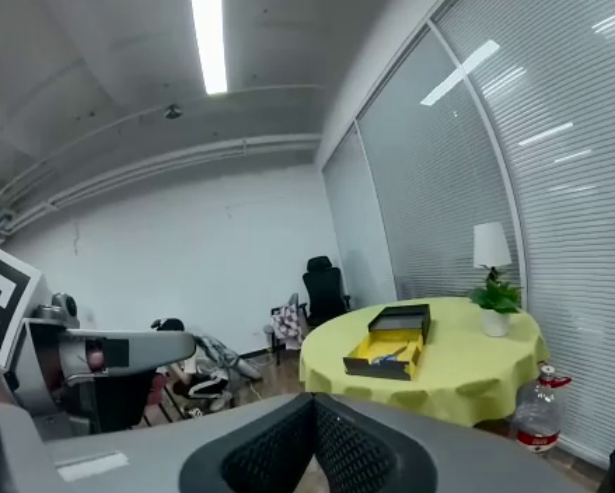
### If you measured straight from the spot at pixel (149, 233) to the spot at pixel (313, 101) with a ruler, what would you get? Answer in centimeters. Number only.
285

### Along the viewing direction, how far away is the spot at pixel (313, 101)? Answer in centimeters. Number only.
272

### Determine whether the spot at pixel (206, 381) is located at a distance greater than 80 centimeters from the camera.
Yep

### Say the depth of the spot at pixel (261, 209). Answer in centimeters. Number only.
294

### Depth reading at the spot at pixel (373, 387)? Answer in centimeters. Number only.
45

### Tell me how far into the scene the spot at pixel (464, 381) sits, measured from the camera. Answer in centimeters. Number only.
36

